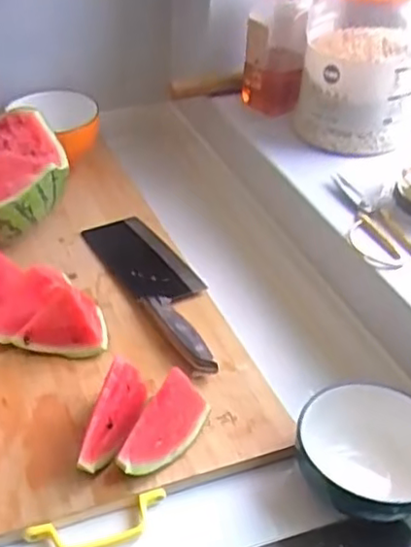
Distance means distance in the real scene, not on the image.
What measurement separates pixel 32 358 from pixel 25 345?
1.7 centimetres

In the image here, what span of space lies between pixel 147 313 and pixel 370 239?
24.5 centimetres

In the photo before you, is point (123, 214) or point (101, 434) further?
point (123, 214)

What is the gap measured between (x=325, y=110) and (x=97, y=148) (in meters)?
0.331

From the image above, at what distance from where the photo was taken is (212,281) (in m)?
1.183

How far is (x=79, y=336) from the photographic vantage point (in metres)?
0.626

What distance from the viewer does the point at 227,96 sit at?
0.933m

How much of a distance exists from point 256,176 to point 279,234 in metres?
0.103

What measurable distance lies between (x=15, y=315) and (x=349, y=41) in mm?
504

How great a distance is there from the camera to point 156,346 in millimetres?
667

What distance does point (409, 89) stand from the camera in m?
0.776

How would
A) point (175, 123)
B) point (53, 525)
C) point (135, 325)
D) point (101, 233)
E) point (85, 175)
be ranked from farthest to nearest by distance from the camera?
point (175, 123), point (85, 175), point (101, 233), point (135, 325), point (53, 525)

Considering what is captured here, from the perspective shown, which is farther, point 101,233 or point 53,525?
point 101,233

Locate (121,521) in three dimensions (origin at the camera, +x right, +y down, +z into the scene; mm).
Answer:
(-72, 216, 530)

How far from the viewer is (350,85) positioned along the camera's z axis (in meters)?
0.763

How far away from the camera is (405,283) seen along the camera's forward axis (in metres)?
0.643

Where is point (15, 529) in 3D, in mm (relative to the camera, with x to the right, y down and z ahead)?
(-155, 209, 487)

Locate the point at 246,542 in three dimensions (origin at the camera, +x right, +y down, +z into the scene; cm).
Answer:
(3.6, 23.4, 53.6)

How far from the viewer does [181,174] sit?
1.115 metres

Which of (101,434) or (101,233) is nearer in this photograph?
(101,434)

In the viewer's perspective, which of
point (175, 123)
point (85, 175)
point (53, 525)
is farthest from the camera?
point (175, 123)

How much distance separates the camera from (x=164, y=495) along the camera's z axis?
0.532 m

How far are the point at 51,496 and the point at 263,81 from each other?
605 mm
